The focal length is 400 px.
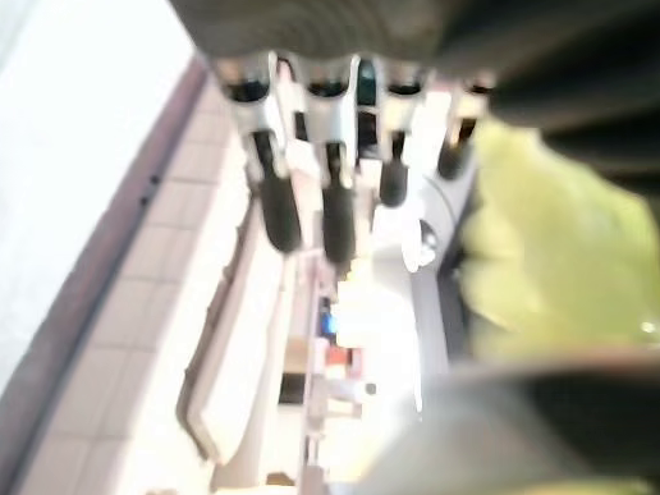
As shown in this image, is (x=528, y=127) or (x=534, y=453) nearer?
(x=528, y=127)

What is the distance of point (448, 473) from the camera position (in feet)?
0.514

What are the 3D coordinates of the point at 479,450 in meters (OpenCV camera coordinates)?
(0.062, 0.085, 0.155)

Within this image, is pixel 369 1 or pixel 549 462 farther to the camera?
pixel 549 462

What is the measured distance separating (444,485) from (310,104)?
15.7 centimetres

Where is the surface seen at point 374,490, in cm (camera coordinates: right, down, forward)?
(1.9, 10.6, 16.6)

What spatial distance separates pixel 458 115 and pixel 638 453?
0.138 meters

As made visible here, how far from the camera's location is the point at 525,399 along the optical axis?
0.516 ft

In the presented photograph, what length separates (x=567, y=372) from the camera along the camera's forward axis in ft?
0.503

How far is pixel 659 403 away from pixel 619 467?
2.8cm

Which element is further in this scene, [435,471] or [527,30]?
[435,471]

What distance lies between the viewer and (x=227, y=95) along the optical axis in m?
0.069

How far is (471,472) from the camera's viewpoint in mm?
153

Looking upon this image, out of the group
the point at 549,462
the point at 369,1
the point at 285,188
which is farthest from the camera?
the point at 549,462

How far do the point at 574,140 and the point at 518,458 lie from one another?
0.441 feet

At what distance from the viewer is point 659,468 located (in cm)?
12.5

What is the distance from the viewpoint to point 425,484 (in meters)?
0.159

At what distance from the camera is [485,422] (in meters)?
0.160

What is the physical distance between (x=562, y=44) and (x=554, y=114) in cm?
1.2

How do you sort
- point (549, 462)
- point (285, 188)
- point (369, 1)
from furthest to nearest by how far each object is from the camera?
point (549, 462) > point (285, 188) > point (369, 1)

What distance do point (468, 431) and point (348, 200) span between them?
0.110 m

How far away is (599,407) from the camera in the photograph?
14.2 centimetres

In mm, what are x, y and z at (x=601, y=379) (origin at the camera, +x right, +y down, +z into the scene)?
(107, 52, 146)
